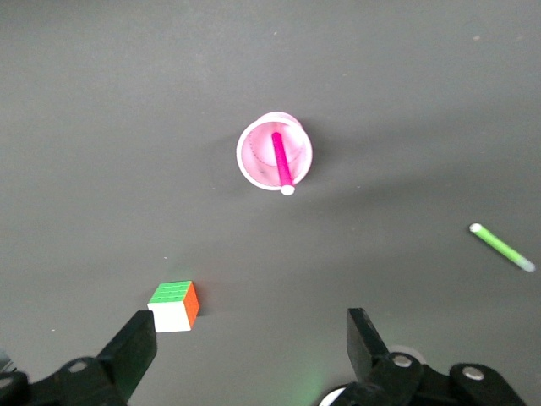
[request] If the colour cube at (x=173, y=304) were spun around to face directly toward the pink cup, which side of the picture would it be facing, left or right?
[reply] right
[request] If this shot were displayed mirrored, like a selfie preview, is the colour cube at (x=173, y=304) on the left or right of the pink cup?
[reply] right
[request] Scanning this photo from top to bottom, which do you reach first, the colour cube at (x=173, y=304) or the pink cup?
[reply] the pink cup
